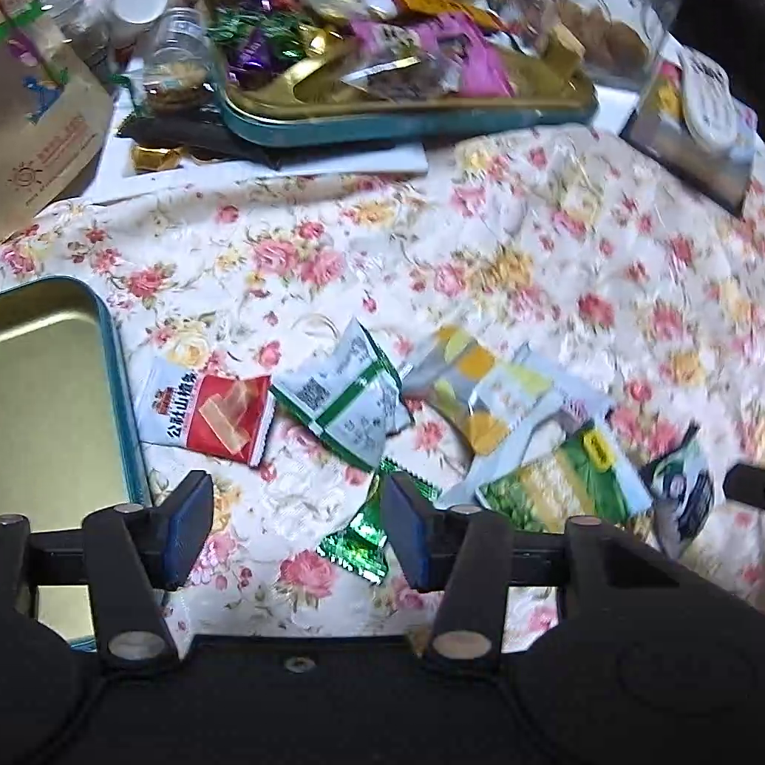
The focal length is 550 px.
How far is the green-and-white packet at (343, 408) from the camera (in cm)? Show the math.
Physical span: about 5.0 cm
Edges: (311, 432), (395, 371)
Apparent span = sqrt((395 - 311)^2 + (432 - 371)^2) = 104 px
Distance from the camera = focal length * physical span / apparent span = 550 * 5.0 / 104 = 26.4 cm
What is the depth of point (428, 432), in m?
0.265
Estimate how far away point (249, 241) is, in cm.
32.8
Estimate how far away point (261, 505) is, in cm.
25.3
